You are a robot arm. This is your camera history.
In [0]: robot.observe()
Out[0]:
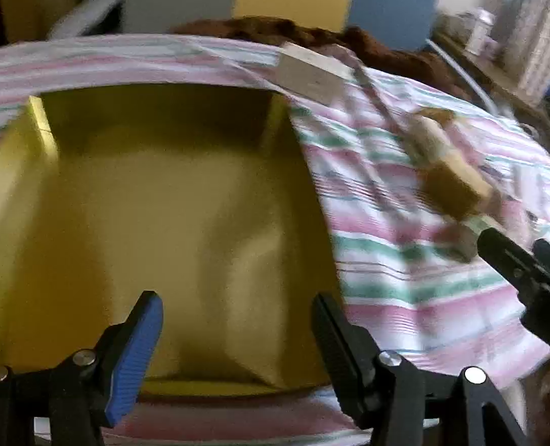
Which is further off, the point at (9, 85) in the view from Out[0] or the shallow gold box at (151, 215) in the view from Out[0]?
point at (9, 85) in the view from Out[0]

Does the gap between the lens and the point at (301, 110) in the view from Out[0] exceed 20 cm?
yes

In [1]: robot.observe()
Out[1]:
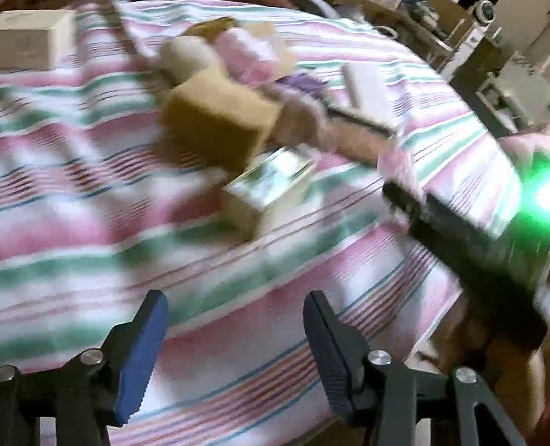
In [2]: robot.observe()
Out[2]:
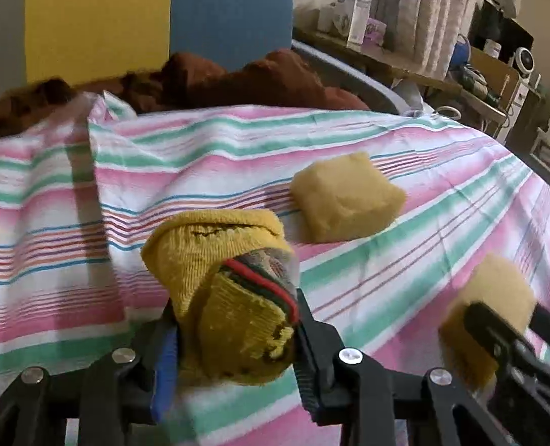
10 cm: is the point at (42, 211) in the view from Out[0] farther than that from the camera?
yes

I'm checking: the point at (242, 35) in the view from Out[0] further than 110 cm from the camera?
no

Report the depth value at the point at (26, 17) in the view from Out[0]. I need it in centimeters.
73.5

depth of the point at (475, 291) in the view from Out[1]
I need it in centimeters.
15.2

